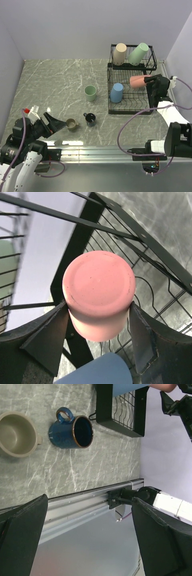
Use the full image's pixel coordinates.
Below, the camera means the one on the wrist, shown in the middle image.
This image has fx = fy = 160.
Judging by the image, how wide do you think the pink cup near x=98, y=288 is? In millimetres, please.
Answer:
~61 mm.
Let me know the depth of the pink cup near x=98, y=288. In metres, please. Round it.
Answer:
~0.13 m.
